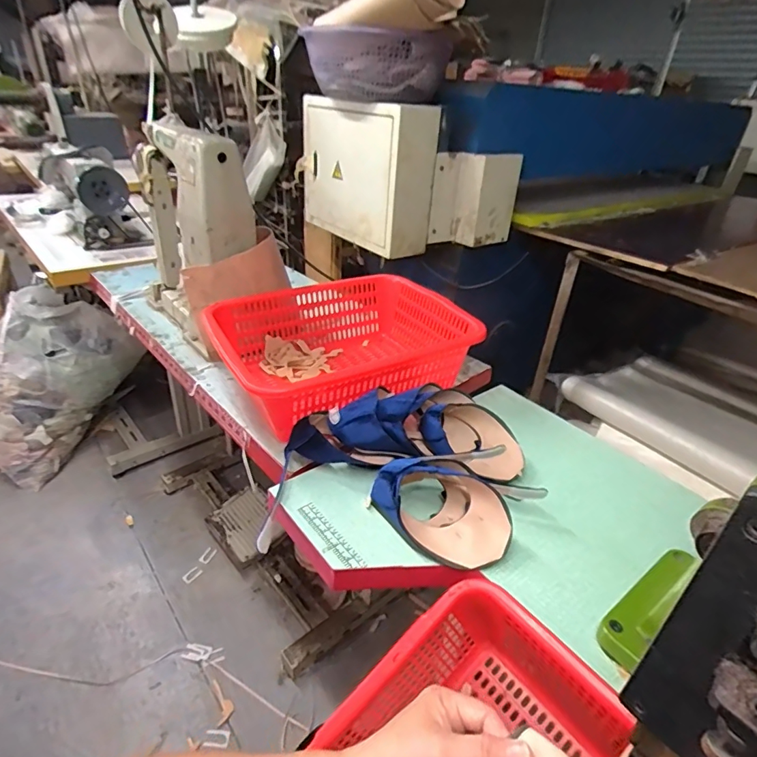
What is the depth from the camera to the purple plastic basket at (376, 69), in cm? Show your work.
Edge pixels: (305, 46), (452, 50)
Physical size across the view ~ 37.1 cm
Size in pixels = sqrt((452 - 305)**2 + (50 - 46)**2) = 147 px
Focal length ~ 470 px
Distance from the camera = focal length * physical size / size in pixels = 470 * 37.1 / 147 = 118.6 cm
